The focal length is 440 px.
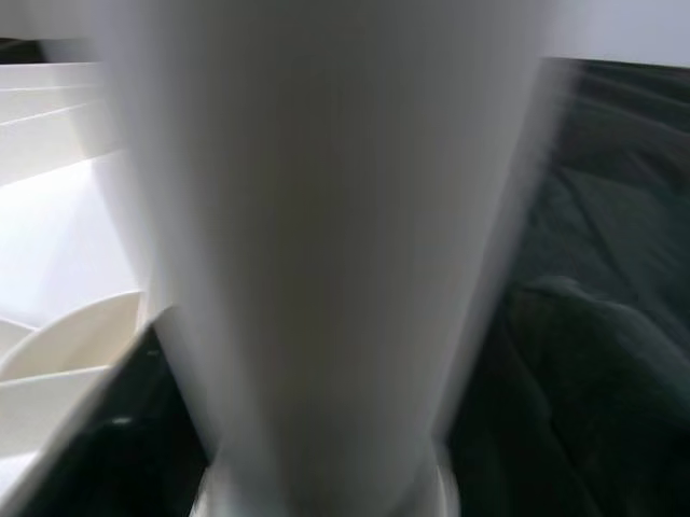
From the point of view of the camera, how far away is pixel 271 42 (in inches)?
1.82

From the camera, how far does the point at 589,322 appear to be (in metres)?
0.070

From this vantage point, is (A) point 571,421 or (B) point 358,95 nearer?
(B) point 358,95

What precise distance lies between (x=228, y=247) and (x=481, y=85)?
3.6 cm

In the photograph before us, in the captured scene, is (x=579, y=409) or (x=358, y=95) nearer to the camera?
(x=358, y=95)

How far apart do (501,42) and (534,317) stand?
0.048 metres

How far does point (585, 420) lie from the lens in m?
0.067

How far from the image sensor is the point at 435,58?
0.151ft

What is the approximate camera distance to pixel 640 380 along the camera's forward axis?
2.44 inches

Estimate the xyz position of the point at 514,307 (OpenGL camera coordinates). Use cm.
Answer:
(3.1, -1.0, -8.0)

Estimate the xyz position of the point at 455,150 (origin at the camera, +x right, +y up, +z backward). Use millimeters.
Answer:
(13, 12, -52)

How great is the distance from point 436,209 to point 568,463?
4.9cm

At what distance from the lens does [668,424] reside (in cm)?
5.8

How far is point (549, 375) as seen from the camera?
0.073 metres

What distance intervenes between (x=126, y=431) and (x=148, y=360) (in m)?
0.011

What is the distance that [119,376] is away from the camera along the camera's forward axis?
0.203 ft

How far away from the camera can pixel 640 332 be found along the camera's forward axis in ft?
0.214

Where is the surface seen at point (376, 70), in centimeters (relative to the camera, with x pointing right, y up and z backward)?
(0.3, 1.9, -4.6)

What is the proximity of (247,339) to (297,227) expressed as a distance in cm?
2.0

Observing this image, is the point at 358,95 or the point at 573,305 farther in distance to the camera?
the point at 573,305

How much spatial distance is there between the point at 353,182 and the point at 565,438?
0.055 m
